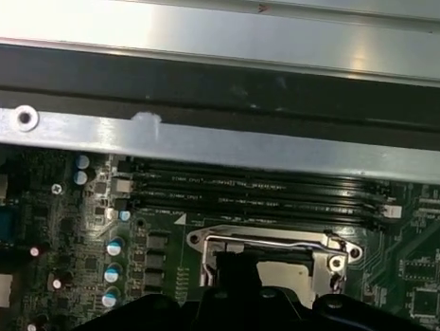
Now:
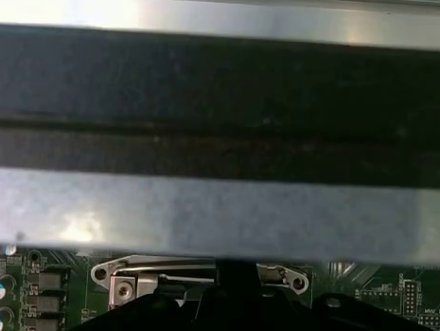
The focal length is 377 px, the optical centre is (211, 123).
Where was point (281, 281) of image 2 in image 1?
[341, 249]
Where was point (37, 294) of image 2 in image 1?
[142, 253]
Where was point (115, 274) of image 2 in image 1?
[208, 239]
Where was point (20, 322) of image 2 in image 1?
[127, 275]
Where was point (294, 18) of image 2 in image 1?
[353, 33]
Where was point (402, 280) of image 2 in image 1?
[438, 254]
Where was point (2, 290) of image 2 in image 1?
[118, 248]
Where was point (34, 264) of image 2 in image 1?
[140, 228]
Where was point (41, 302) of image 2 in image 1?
[148, 259]
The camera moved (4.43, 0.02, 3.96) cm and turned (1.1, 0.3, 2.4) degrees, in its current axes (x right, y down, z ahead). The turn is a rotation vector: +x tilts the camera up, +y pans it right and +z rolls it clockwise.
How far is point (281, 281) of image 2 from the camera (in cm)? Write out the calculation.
Same point in image 1: (341, 249)
Lens distortion: small
Without the rotation = (341, 249) rotated by (-1.1, -0.3, -2.4) degrees = (345, 251)
Shift in x = 345 - 281 = 64 px
Pixels from centre = 345 - 211 = 134 px
Depth = (focal length * move right - pixels from centre * move ahead) / shift = (377 * 4.43 - 134 * 3.96) / 64 = (1670.11 - 530.64) / 64 = 1139.47 / 64 = 17.8 cm
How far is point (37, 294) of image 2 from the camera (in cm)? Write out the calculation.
Same point in image 1: (142, 253)
Lens distortion: small
Without the rotation = (142, 253) rotated by (-1.1, -0.3, -2.4) degrees = (145, 264)
Shift in x = 145 - 37 = 108 px
Pixels from centre = 145 - 211 = -66 px
Depth = (focal length * move right - pixels from centre * move ahead) / shift = (377 * 4.43 - (-66) * 3.96) / 108 = (1670.11 - (-261.36)) / 108 = 1931.47 / 108 = 17.9 cm
